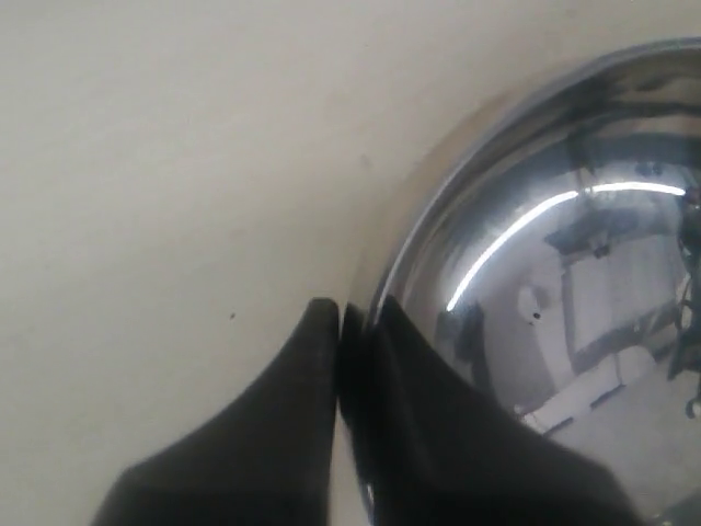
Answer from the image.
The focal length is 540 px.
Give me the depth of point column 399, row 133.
About 0.173 m
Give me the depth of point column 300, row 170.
About 0.172 m
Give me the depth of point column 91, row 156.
About 0.164 m
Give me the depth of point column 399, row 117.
About 0.172 m
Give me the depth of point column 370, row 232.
About 0.177 m
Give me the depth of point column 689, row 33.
About 0.177 m
